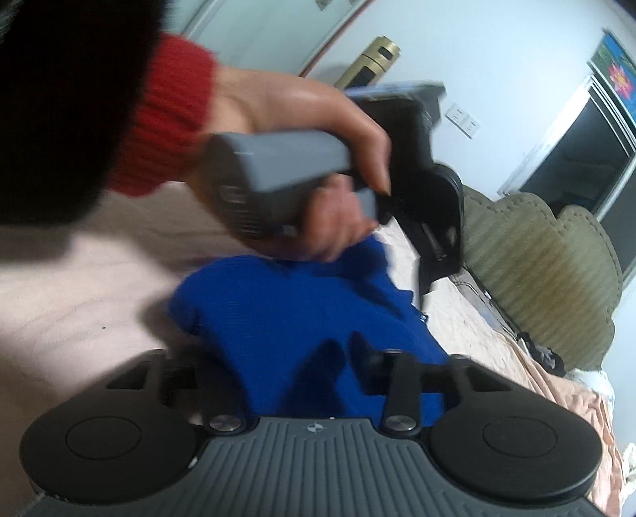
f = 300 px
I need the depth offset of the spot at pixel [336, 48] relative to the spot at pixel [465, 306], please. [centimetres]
65.2
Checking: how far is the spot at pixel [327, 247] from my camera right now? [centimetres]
14.1
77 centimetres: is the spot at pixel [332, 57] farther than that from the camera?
Yes
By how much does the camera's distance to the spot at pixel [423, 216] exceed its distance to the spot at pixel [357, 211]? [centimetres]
5.0
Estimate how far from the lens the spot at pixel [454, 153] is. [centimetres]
125.8
